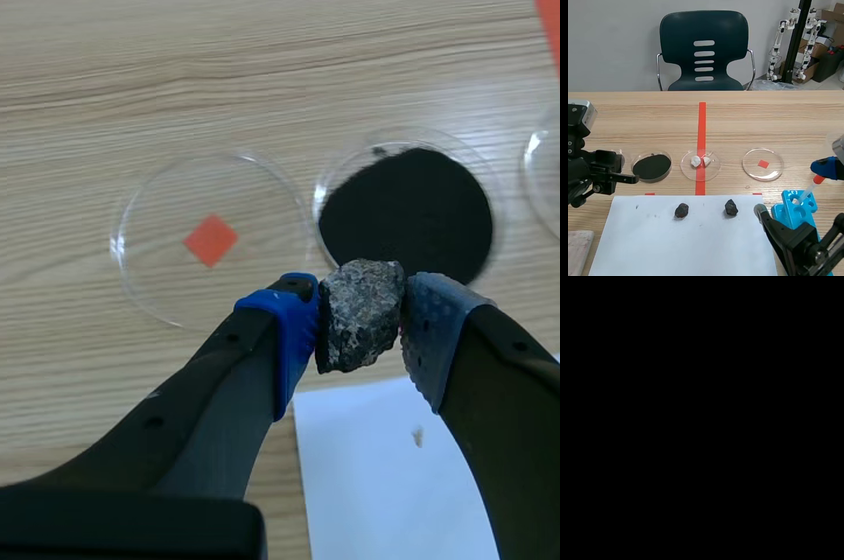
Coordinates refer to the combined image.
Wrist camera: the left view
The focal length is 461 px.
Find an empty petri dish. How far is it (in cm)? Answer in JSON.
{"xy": [214, 240], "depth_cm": 21.5}
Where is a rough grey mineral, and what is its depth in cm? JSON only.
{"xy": [363, 301], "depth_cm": 13.1}
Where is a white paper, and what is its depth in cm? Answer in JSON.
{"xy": [399, 468], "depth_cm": 18.8}
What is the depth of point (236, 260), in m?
0.213
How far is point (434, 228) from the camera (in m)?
0.214
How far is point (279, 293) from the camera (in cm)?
12.0
